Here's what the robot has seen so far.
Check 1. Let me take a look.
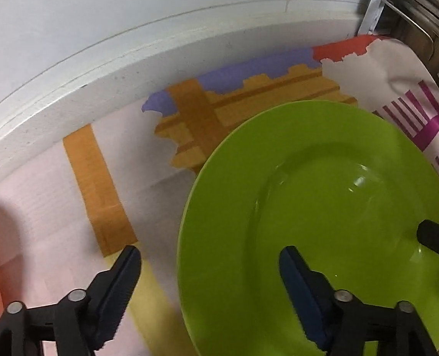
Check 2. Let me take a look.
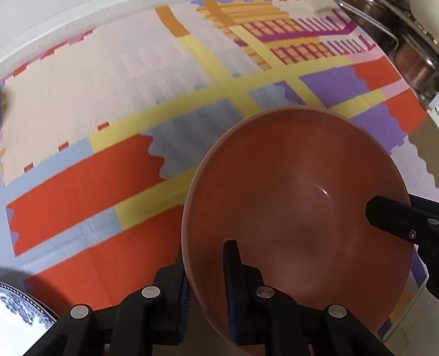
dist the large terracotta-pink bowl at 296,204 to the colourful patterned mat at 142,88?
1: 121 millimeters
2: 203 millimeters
2

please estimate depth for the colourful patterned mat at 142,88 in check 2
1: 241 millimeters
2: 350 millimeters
1

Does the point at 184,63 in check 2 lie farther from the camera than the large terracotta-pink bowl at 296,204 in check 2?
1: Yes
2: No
1

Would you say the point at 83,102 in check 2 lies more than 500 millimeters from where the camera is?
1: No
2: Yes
1

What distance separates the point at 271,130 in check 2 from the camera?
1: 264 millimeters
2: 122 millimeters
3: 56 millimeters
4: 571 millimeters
2

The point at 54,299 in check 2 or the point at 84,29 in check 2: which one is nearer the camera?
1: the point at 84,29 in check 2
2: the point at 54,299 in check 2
2

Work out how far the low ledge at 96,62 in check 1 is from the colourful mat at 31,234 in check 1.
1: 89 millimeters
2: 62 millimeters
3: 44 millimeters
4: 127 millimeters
4

